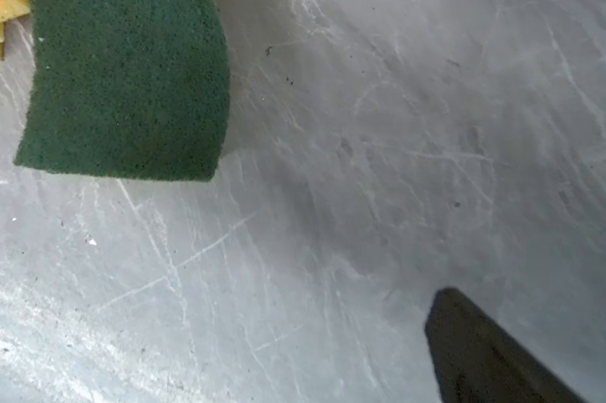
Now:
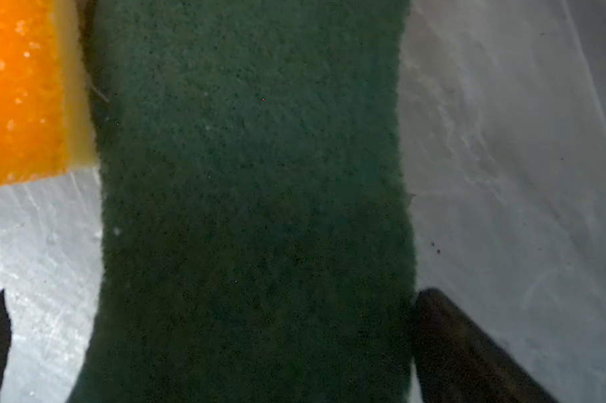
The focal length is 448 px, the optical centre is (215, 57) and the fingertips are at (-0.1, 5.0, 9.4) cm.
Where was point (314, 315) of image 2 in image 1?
[156, 67]
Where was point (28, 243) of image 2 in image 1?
[6, 116]
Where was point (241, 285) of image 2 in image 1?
[111, 55]
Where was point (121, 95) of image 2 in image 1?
out of view
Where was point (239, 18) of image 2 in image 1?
out of view
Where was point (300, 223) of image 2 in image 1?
[145, 15]
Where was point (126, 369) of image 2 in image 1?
[48, 114]
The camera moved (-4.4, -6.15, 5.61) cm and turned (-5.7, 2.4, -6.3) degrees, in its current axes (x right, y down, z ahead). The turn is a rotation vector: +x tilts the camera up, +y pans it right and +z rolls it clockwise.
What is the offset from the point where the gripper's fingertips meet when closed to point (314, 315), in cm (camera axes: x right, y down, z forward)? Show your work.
In image 1: (156, 67)
Lens distortion: small
Corrected for the turn = (156, 67) rotated by (5.7, -2.4, 6.3) degrees = (138, 15)
Disparity in y = 15 - 315 = -300 px
Pixels from centre = 15 - 57 = -42 px
Depth = (focal length × move down - pixels from centre × move ahead) / disparity = (448 × (-6.15) - (-42) × 5.61) / (-300) = (-2755.2 - (-235.62)) / (-300) = -2519.58 / (-300) = 8.4 cm
Right of the camera ≈ 1.9 cm
Down from the camera ≈ 4.6 cm
Offset = (right, down, depth) - fingertips = (1.9, 4.6, 8.4) - (-0.1, 5.0, 9.4) = (2.0, -0.4, -1.0) cm
Between the fingers? yes
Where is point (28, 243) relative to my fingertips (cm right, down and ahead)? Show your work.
In image 1: (6, 116)
Lens distortion: small
Corrected for the turn = (6, 116) rotated by (5.7, -2.4, 6.3) degrees = (-19, 47)
Disparity in y = 47 - 243 = -196 px
Pixels from centre = 47 - 57 = -10 px
Depth = (focal length × move down - pixels from centre × move ahead) / disparity = (448 × (-6.15) - (-10) × 5.61) / (-196) = (-2755.2 - (-56.1)) / (-196) = -2699.1 / (-196) = 13.8 cm
Right of the camera ≈ -5.8 cm
Down from the camera ≈ 5.4 cm
Offset = (right, down, depth) - fingertips = (-5.8, 5.4, 13.8) - (-0.1, 5.0, 9.4) = (-5.7, 0.4, 4.4) cm
Between the fingers? no
